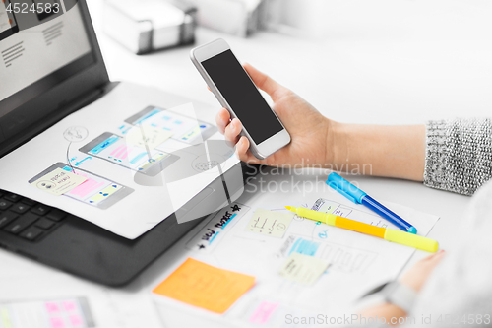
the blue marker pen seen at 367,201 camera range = 71.6 centimeters.
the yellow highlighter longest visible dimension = 14.1 centimeters.
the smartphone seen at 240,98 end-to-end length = 13.0 centimeters.
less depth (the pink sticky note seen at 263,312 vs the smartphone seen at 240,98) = The pink sticky note.
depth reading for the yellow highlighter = 67.9 centimeters.
